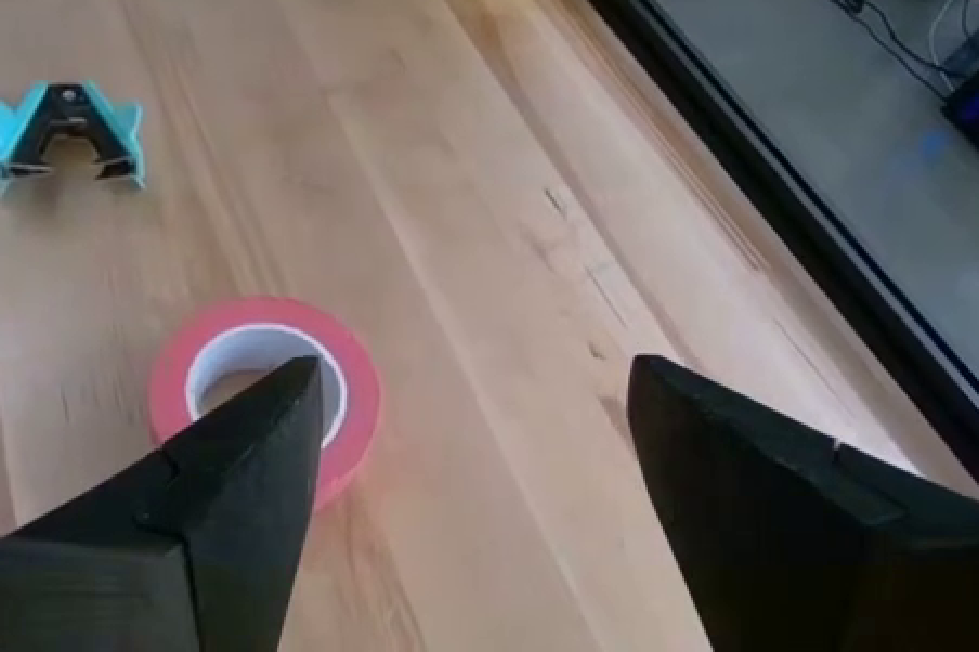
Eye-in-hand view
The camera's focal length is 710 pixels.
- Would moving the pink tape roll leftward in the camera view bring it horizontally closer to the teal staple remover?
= yes
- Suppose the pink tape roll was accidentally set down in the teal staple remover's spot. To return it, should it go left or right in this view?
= right
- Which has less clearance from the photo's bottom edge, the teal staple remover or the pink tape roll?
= the pink tape roll
